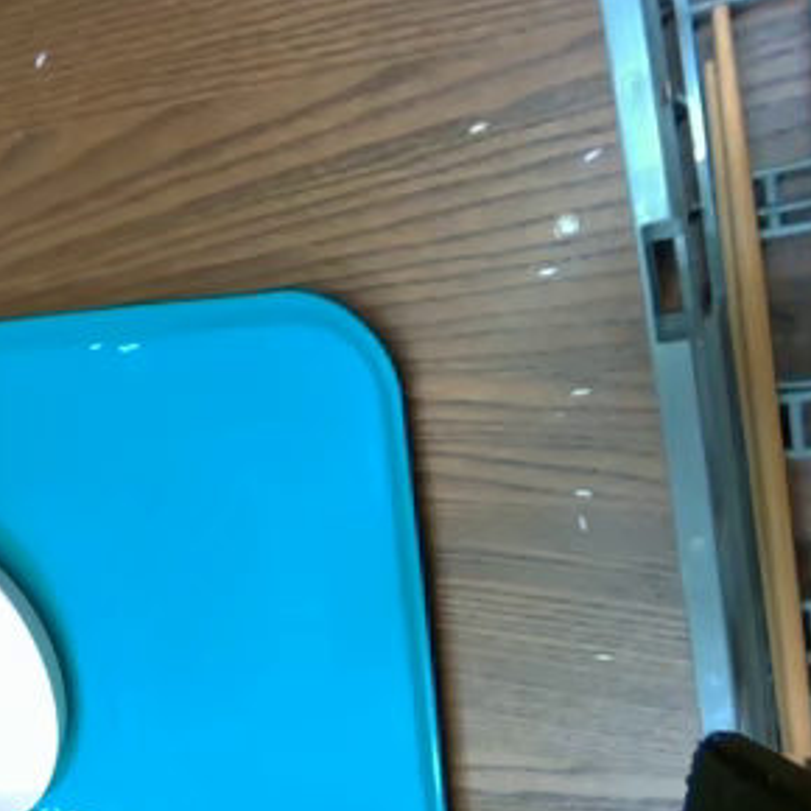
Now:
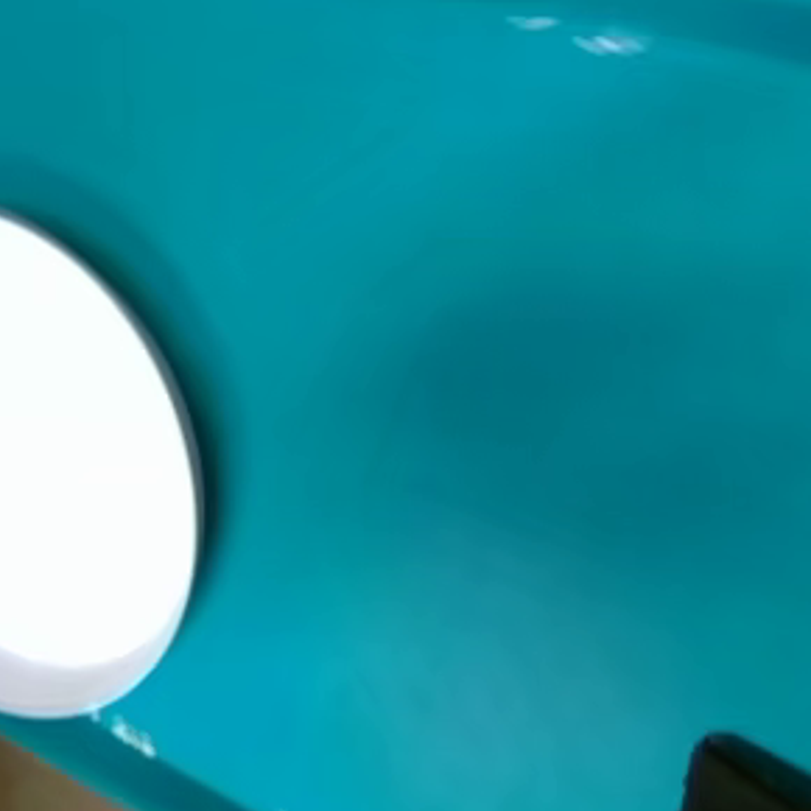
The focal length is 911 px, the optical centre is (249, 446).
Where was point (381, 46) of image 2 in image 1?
[40, 375]
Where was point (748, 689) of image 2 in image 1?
[344, 649]
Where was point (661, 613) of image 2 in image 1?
[286, 622]
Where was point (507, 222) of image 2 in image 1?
[127, 441]
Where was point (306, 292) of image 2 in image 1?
[58, 509]
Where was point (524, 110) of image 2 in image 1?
[110, 386]
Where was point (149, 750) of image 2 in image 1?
out of view
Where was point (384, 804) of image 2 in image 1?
[221, 801]
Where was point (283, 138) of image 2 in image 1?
[18, 434]
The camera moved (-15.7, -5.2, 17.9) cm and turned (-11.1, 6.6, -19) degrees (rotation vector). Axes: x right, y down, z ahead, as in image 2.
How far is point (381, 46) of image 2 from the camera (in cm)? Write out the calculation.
Match in image 1: (40, 375)
Lens distortion: small
With the camera's turn undone = (40, 375) rotated by (11.1, -6.6, 19) degrees = (-16, 101)
Shift in x = -16 - 381 = -397 px
Pixels from centre = -16 - 249 = -265 px
Depth = (focal length * move right - pixels from centre * move ahead) / shift = (911 * (-15.7) - (-265) * 17.9) / (-397) = (-14302.7 - (-4743.5)) / (-397) = -9559.2 / (-397) = 24.1 cm
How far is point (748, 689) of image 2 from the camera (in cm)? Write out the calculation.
Match in image 1: (344, 649)
Lens distortion: small
With the camera's turn undone = (344, 649) rotated by (11.1, -6.6, 19) degrees = (199, 474)
Shift in x = 199 - 748 = -549 px
Pixels from centre = 199 - 249 = -50 px
Depth = (focal length * move right - pixels from centre * move ahead) / shift = (911 * (-15.7) - (-50) * 17.9) / (-549) = (-14302.7 - (-895)) / (-549) = -13407.7 / (-549) = 24.4 cm
